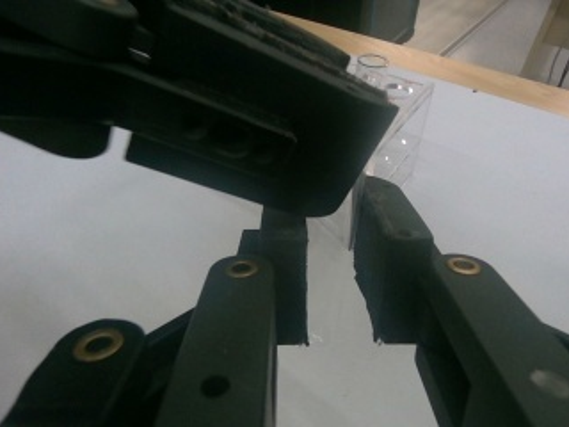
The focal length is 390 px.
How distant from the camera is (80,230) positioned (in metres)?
0.255

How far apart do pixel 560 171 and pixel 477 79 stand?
0.186 m

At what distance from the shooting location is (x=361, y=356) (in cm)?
19.1

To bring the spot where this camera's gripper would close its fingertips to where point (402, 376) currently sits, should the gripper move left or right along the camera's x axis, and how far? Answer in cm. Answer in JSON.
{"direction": "right", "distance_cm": 4.3}

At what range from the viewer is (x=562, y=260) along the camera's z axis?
0.742ft

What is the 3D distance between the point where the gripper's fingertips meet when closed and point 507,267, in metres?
0.166

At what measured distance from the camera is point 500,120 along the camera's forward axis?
331 mm

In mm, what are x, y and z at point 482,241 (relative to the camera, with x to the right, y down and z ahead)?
(126, 17, 239)

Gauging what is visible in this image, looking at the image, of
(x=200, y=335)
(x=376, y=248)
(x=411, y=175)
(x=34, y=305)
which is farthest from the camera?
(x=411, y=175)

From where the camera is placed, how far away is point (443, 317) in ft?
0.212

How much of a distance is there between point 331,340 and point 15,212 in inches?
8.95

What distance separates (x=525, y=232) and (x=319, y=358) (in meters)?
0.160

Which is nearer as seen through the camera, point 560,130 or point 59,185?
point 59,185

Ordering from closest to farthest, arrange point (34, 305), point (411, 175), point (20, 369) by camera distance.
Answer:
point (20, 369) < point (34, 305) < point (411, 175)

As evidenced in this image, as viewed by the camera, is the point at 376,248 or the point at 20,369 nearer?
the point at 376,248

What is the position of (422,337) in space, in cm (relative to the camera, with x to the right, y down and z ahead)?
(2.8, 2.5, 7.8)

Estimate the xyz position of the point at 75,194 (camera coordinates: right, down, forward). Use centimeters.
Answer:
(-14.7, -1.3, 27.9)

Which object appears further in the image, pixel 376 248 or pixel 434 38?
pixel 434 38

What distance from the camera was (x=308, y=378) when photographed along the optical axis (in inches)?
7.28

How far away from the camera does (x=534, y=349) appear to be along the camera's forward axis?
51 mm

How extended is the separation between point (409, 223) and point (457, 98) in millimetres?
330

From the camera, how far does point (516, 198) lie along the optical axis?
0.865 feet

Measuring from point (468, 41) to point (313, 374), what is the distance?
2.401 m

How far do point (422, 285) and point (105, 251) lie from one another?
0.710 feet

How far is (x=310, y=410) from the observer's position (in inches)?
6.88

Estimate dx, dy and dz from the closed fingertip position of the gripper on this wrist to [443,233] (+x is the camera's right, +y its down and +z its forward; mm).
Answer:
(89, 7, 132)

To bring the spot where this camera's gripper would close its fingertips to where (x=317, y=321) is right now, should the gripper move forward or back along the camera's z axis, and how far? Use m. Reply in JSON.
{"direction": "forward", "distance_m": 0.094}
